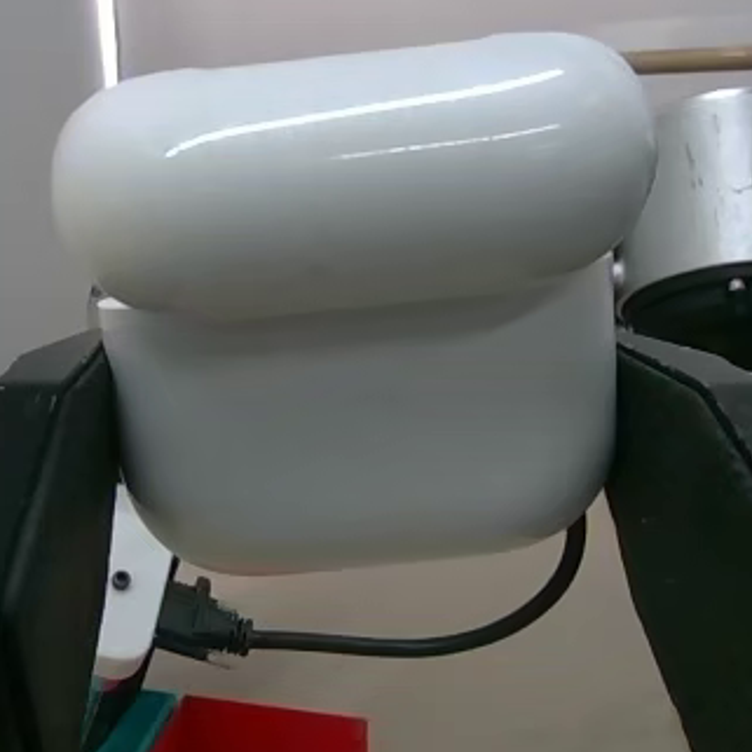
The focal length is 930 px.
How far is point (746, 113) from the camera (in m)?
0.278
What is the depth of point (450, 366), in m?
0.087
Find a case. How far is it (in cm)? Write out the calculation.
Location: (354, 310)
Edge pixels: (340, 58), (394, 561)
Size in pixels = sqrt((394 - 340)**2 + (561 - 58)**2) = 506 px
Real size ~ 5.0 cm
Distance = focal length * real size / size in pixels = 930 * 5.0 / 506 = 9.2 cm
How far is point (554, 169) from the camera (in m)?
0.073
